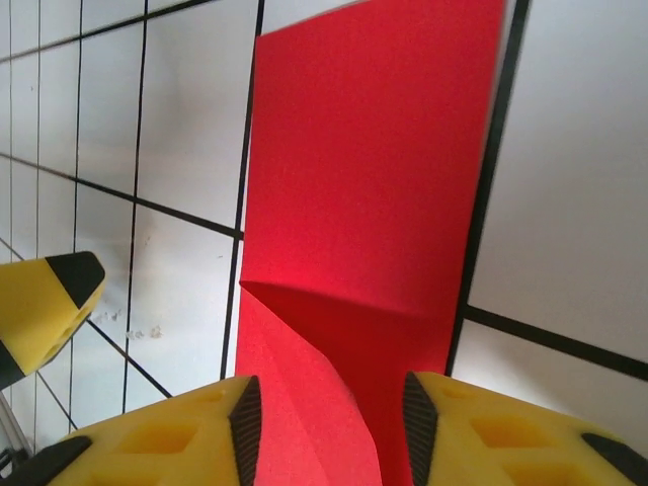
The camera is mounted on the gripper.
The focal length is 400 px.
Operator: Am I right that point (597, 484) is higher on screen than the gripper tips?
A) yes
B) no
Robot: B)
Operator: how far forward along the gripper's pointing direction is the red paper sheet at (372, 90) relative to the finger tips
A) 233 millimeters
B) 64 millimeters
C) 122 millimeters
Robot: B)
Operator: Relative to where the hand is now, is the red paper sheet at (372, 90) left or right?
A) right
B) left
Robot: A)
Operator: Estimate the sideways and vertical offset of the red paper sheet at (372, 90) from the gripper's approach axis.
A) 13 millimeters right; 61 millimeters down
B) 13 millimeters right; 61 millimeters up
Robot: B)
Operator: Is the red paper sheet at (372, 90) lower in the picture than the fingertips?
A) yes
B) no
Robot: B)
